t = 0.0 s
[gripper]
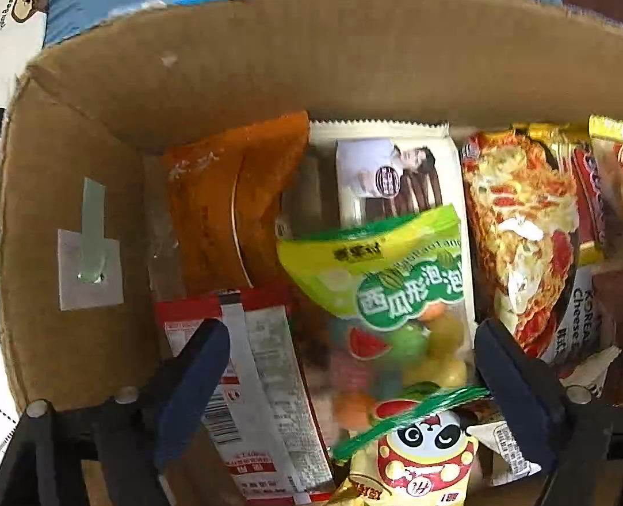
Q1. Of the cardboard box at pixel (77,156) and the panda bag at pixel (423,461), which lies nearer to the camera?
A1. The nearer one is the cardboard box.

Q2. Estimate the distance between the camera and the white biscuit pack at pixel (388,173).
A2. That's 14.7 cm.

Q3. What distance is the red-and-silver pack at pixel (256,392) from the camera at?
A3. That's 14.6 cm.

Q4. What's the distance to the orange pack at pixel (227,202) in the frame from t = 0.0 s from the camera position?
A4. Around 14.0 cm.

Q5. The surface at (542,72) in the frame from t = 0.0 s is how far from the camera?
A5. 10.9 cm.

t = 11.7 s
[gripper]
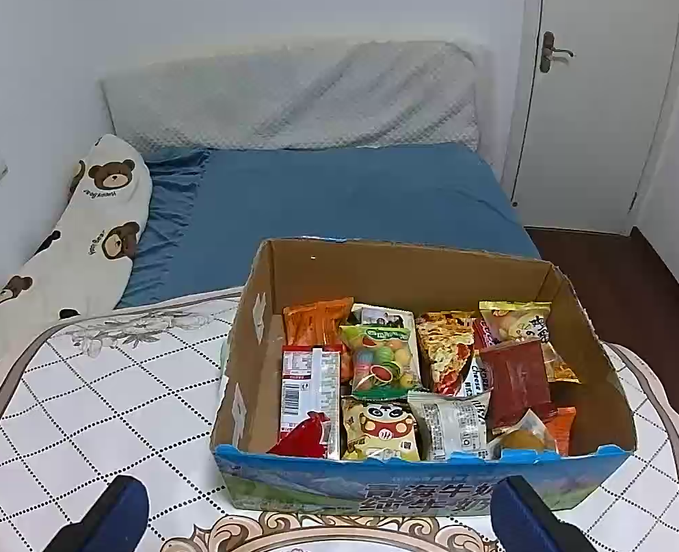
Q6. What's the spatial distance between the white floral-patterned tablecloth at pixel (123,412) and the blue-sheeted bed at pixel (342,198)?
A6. About 103.2 cm apart.

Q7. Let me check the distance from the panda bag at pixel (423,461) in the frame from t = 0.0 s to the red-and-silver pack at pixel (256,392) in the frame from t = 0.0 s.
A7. Somewhere around 8.1 cm.

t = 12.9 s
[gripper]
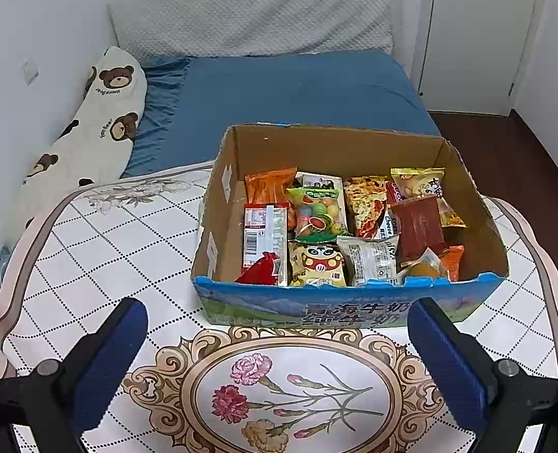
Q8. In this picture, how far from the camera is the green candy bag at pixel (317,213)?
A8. It's 39.2 cm away.

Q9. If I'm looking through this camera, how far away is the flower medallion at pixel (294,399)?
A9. Estimated at 31.8 cm.

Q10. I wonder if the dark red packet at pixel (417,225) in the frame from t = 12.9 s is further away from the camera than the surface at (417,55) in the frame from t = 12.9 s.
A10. No.

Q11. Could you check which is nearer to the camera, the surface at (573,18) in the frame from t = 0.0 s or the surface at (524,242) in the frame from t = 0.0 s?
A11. The surface at (573,18) in the frame from t = 0.0 s is closer.

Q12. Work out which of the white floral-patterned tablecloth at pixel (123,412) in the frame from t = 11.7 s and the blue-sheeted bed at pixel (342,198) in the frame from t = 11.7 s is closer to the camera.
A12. The white floral-patterned tablecloth.

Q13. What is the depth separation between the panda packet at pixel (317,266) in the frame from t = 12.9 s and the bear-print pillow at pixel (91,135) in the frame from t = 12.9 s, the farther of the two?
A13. 66.7 cm farther.

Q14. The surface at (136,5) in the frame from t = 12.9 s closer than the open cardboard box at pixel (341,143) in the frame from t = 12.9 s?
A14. No.

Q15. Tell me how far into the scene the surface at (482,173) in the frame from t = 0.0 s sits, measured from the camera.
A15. The camera is 14.9 cm from the surface at (482,173) in the frame from t = 0.0 s.

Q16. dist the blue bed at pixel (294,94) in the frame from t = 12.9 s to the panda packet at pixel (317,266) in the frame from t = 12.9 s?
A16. Around 102.4 cm.

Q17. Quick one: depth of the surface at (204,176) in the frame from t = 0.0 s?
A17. That's 14.8 cm.

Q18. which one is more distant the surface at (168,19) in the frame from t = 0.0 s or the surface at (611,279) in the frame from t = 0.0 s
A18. The surface at (611,279) in the frame from t = 0.0 s sits farther back.

